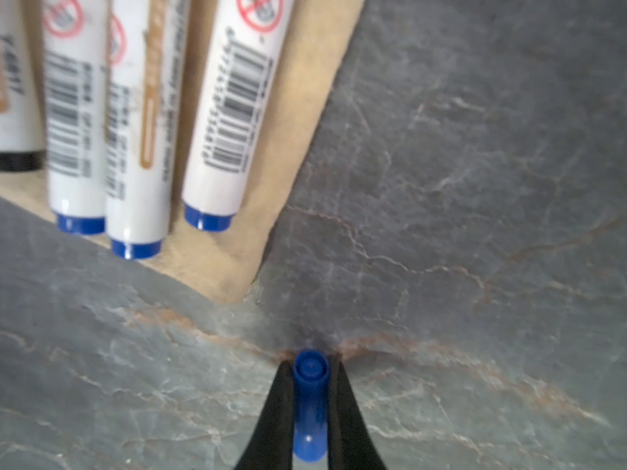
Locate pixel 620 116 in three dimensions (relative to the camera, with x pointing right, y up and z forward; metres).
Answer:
(0.078, 0.028, 0.067)

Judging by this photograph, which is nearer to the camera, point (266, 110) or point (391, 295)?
point (266, 110)

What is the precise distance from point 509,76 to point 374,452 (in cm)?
9.0

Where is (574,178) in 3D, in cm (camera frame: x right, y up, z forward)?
(7.1, 1.4, 7.3)

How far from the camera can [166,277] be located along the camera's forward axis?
0.295 ft

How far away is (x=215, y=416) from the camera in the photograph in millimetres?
109

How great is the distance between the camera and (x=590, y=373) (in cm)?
9.2

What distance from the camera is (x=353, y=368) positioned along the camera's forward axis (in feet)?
0.32

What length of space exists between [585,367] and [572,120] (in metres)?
0.08

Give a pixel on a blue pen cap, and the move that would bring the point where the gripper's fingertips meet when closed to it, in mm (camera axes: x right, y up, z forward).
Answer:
(310, 390), offset (2, 1, -11)

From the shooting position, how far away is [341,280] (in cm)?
8.6

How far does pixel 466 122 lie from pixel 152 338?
0.12 meters

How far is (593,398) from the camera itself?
0.10 meters

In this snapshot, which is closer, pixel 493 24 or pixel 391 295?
pixel 493 24

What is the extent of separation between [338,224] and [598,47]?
0.243 ft

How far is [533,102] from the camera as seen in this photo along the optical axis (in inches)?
2.65

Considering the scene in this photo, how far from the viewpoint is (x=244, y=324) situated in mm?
94
